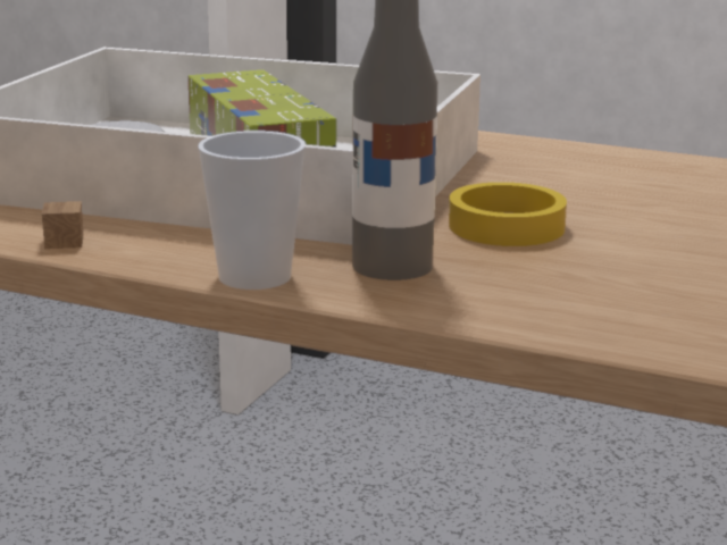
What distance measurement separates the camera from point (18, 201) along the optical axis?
1.107 meters

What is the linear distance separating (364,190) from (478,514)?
4.786ft

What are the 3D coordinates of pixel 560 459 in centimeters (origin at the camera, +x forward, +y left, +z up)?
(249.3, -37.0, -35.1)

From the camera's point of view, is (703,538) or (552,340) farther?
(703,538)

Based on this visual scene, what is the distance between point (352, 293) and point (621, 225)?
0.873 feet

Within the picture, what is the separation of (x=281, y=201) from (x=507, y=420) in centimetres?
179.4

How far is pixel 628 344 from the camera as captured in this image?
0.850 m

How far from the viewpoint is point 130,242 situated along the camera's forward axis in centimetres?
102.7

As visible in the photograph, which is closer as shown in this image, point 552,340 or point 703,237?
point 552,340

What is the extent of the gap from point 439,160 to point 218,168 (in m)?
0.293

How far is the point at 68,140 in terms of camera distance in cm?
107.2

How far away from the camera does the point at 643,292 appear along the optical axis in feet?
3.070

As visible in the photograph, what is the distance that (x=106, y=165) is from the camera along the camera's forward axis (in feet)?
3.509

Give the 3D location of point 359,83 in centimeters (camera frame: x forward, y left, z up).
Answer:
(91.9, 0.3, 13.1)

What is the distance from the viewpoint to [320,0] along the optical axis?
2.631m

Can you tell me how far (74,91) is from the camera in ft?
4.314
